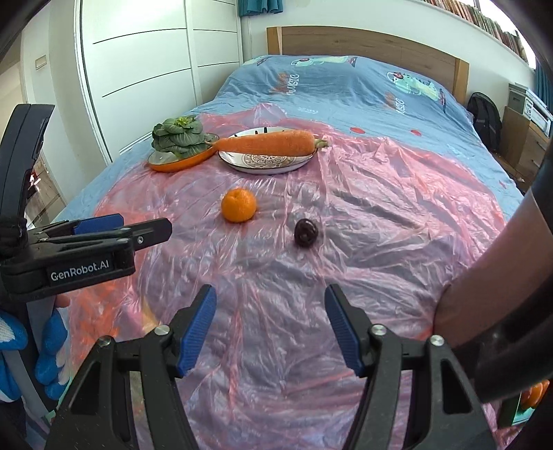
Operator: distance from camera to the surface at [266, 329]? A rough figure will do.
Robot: 0.17m
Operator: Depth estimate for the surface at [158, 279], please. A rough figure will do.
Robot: 0.21m
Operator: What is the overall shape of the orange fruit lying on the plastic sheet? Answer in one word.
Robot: Round
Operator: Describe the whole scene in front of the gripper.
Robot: A bedroom is in view, with a bed that has a wooden headboard and a light blue cover. A shiny pinkish plastic sheet is spread out in front, holding an orange fruit, a small dark round item, a plate with a large carrot, and an orange dish with a leafy green item. Black robotic gripper parts reach in from the edges of the photo.
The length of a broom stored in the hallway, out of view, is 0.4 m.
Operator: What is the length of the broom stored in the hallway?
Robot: The broom stored in the hallway is 0.4 m long.
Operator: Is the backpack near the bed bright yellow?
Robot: No, the backpack near the bed is black.
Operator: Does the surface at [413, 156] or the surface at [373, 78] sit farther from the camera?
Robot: The surface at [373, 78]
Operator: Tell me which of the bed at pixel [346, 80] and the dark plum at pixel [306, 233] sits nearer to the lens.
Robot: The dark plum
